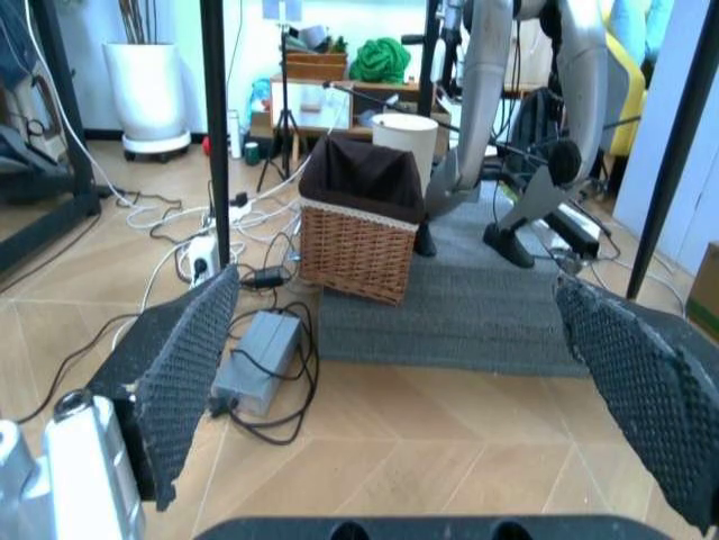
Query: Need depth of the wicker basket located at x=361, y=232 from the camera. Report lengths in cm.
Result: Roughly 92.5 centimeters from the viewpoint.
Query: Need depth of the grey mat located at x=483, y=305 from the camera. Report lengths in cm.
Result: Roughly 100.4 centimeters from the viewpoint.
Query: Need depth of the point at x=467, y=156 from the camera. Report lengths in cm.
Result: Roughly 96.6 centimeters from the viewpoint.
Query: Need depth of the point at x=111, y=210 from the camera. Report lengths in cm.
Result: Roughly 166.2 centimeters from the viewpoint.
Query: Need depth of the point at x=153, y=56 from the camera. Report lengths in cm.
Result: Roughly 201.0 centimeters from the viewpoint.
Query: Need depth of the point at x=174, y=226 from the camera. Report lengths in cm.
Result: Roughly 156.9 centimeters from the viewpoint.
